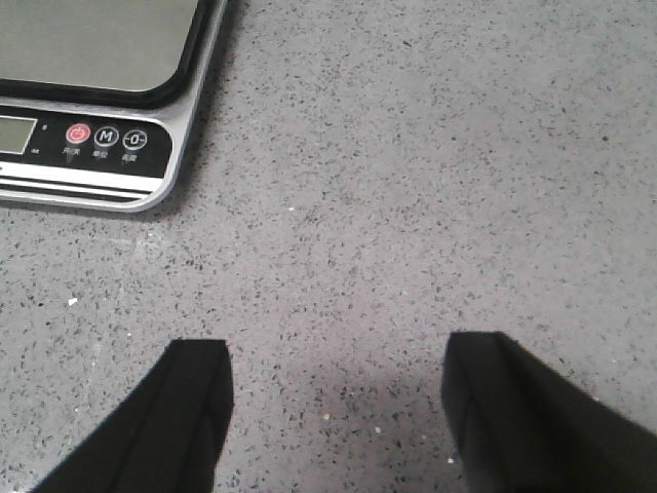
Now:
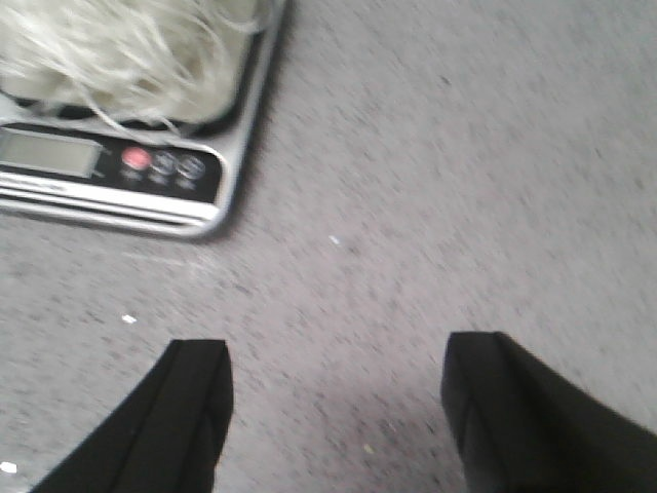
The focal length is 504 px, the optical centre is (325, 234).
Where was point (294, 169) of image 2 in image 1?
[248, 140]
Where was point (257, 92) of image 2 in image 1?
[205, 60]
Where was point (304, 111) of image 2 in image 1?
[258, 80]
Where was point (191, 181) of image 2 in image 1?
[135, 152]
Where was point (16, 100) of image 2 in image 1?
out of view
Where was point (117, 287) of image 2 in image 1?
[60, 268]
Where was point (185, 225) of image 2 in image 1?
[129, 200]
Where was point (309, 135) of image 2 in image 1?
[264, 103]
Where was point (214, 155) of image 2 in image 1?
[161, 127]
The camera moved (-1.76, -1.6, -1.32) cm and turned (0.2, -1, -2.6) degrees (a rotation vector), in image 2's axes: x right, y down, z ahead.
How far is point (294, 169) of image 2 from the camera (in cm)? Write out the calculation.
Same point in image 1: (248, 140)
Lens distortion: small
Without the rotation = (248, 140) rotated by (-0.2, 1, 2.6) degrees = (261, 139)
Parallax in x = 261 - 294 = -33 px
Pixels from centre = 261 - 325 = -64 px
Depth = (focal length * move right - pixels from centre * move ahead) / parallax = (504 * (-1.76) - (-64) * (-1.32)) / (-33) = (-887.04 - 84.48) / (-33) = -971.52 / (-33) = 29.4 cm
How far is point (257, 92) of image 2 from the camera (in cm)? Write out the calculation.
Same point in image 1: (205, 60)
Lens distortion: small
Without the rotation = (205, 60) rotated by (-0.2, 1, 2.6) degrees = (222, 58)
Parallax in x = 222 - 257 = -35 px
Pixels from centre = 222 - 325 = -103 px
Depth = (focal length * move right - pixels from centre * move ahead) / parallax = (504 * (-1.76) - (-103) * (-1.32)) / (-35) = (-887.04 - 135.96) / (-35) = -1023 / (-35) = 29.2 cm
